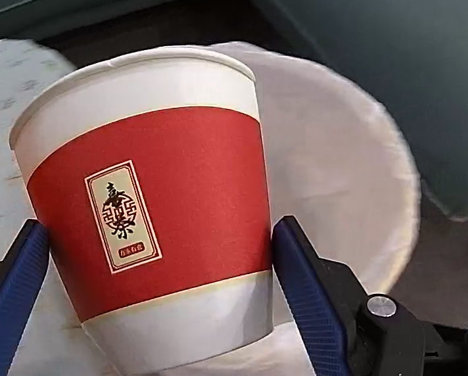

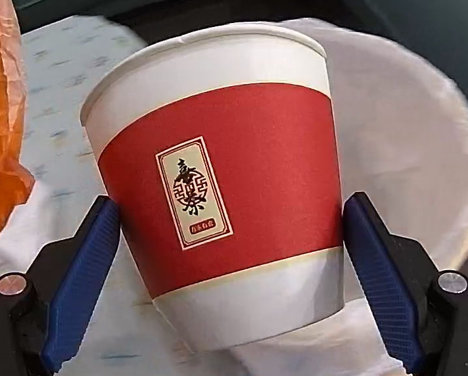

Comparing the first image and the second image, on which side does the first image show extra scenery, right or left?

Right.

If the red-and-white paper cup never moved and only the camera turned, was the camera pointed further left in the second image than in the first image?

Yes.

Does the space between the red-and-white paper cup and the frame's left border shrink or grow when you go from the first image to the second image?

Grow.

